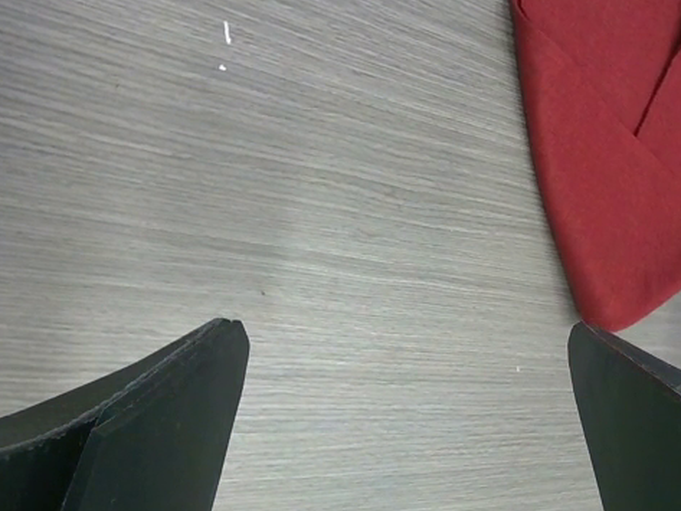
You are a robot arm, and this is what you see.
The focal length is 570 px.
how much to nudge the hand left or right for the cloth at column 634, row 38 Looks like 167 mm to the right.
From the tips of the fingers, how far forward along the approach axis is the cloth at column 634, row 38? Approx. 315 mm.
